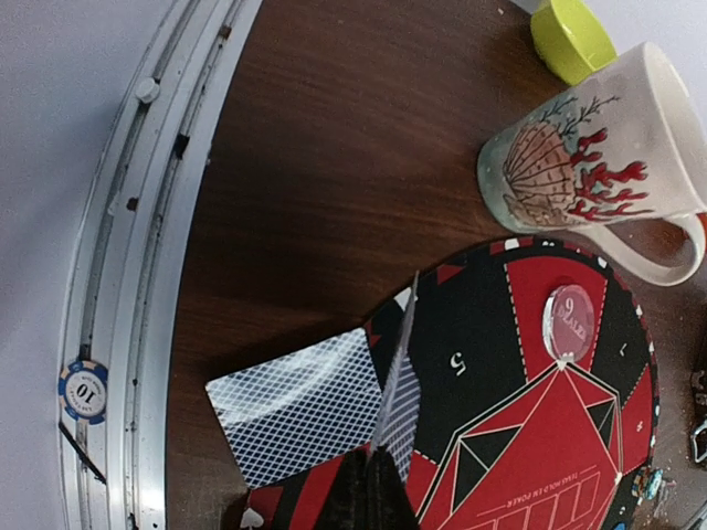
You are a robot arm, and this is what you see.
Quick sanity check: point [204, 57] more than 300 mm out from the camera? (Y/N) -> N
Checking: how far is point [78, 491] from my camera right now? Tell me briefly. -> 162 mm.
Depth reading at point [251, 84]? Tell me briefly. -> It's 183 mm away.
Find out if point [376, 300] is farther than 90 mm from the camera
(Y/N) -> Y
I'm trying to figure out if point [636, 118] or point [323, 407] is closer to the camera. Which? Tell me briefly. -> Point [636, 118], I think.
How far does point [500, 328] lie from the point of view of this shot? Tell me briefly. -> It's 235 mm away.
